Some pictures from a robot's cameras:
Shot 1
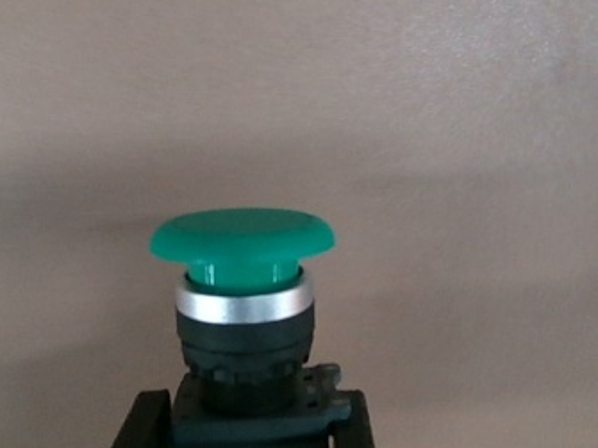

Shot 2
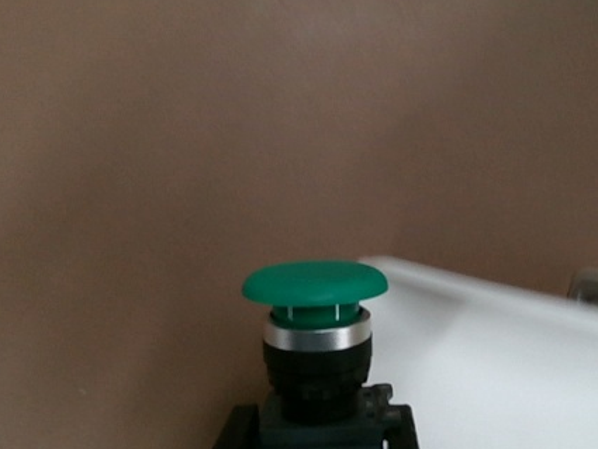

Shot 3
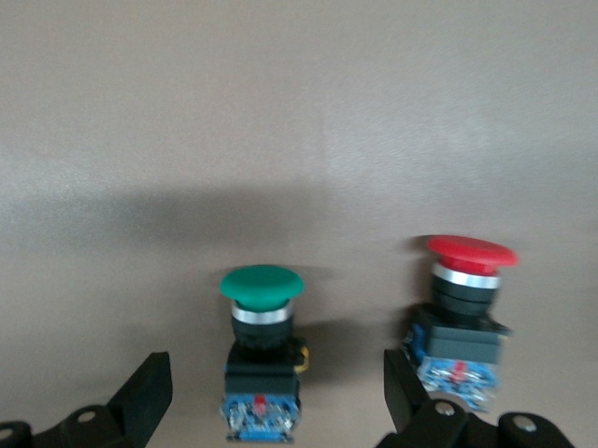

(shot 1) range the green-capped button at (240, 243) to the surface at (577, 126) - 133 millimeters
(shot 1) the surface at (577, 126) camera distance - 219 millimeters
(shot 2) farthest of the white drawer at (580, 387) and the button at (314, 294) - the white drawer
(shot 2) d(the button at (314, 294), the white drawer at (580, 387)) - 243 millimeters
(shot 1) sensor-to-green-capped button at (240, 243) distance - 139 millimeters
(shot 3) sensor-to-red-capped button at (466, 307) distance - 162 millimeters
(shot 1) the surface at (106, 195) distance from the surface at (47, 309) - 44 millimeters
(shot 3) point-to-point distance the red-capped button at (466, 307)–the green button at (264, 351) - 94 millimeters
